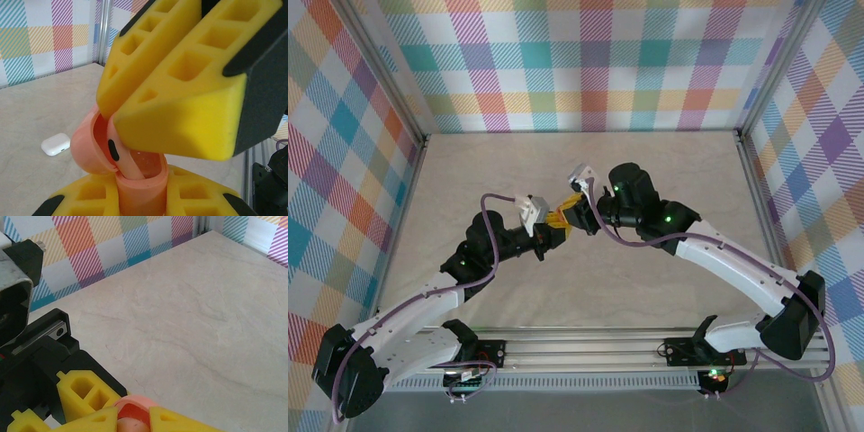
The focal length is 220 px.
How far apart, point to point, are the spot at (37, 412) and the pink charging case at pixel (136, 401)? Reply in plain English. Close to 3.0 in.
Would you say the pink charging case at pixel (136, 401) lies more than 5.5 in from where the camera is? No
Estimate the true distance between the spot at (35, 279) and the spot at (115, 381). Reply in plain English. I get 2.6 in.
Give the depth of the spot at (115, 381) relative to the camera. Reply in plain English. Looks like 4.8 in.
The spot at (35, 279) or the spot at (171, 302): which one is farther away from the camera? Reply in plain English. My answer is the spot at (171, 302).
